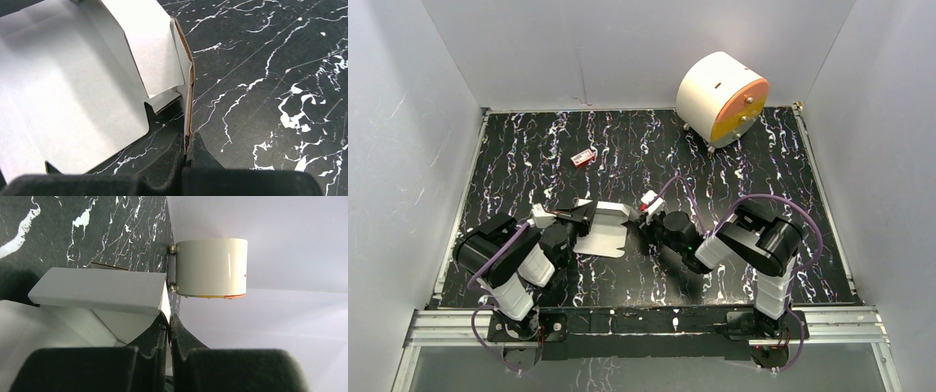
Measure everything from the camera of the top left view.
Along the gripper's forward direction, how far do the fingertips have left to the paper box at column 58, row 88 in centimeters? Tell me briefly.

Roughly 4.4cm.

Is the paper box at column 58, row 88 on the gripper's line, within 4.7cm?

no

